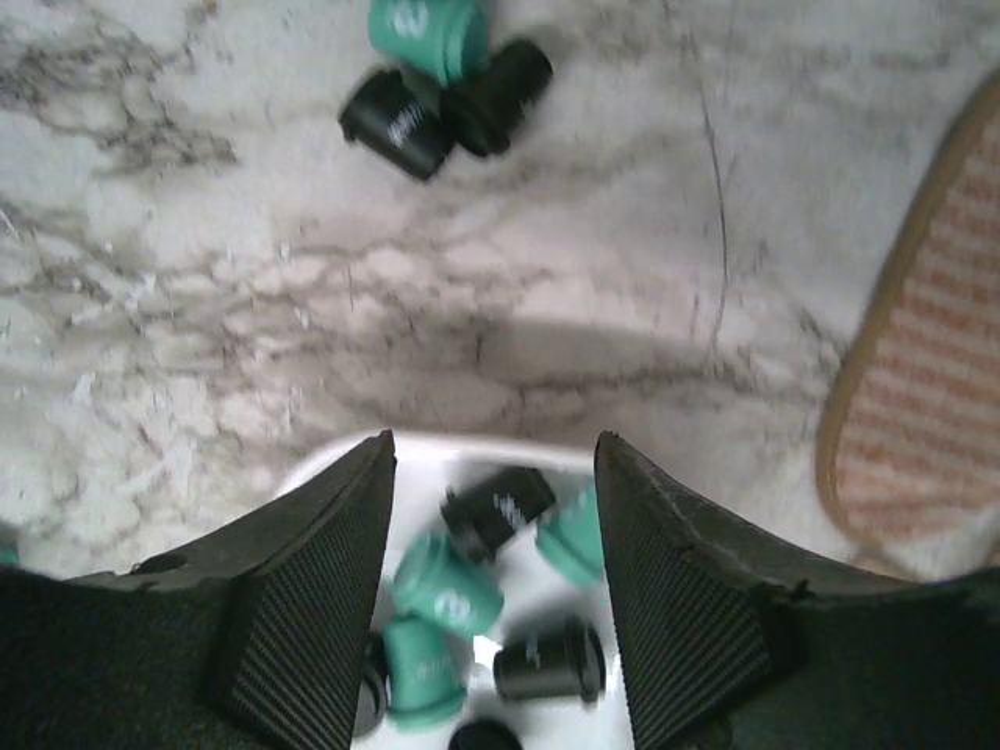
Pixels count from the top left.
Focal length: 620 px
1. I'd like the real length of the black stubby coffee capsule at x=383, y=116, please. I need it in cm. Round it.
close to 4 cm
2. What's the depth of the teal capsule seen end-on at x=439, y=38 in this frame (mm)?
The camera is 236 mm from the teal capsule seen end-on at x=439, y=38.
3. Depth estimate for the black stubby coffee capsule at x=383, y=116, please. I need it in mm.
I'd say 243 mm.
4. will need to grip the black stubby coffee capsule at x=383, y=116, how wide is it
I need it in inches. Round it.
Maybe 1 in.
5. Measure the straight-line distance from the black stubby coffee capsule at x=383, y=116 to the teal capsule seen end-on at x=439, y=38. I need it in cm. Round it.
Straight line: 4 cm.
